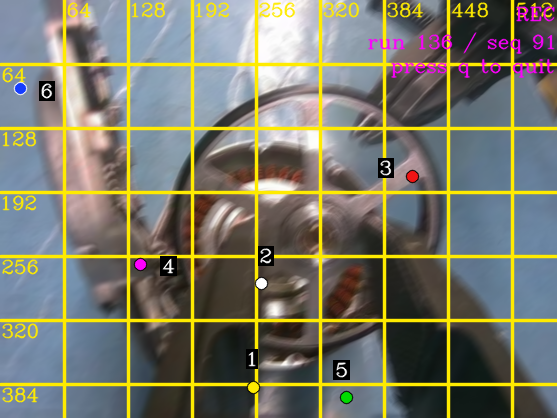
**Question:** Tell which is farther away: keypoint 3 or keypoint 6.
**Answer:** keypoint 6

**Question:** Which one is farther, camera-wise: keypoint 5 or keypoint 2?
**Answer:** keypoint 5

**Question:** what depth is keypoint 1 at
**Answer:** 6.7 cm

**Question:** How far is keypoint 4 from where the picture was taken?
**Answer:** 7.3 cm

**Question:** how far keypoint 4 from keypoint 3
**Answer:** 7.1 cm

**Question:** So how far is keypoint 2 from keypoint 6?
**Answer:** 20.3 cm

